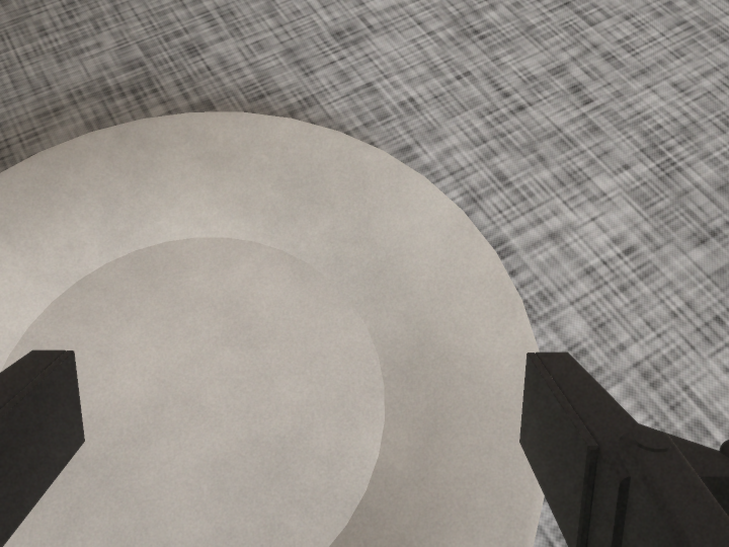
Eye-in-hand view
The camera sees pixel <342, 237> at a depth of 234 mm.
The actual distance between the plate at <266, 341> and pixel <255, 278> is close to 26 mm.
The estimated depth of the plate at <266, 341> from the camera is 219 mm.
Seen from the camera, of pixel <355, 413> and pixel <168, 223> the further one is pixel <168, 223>.
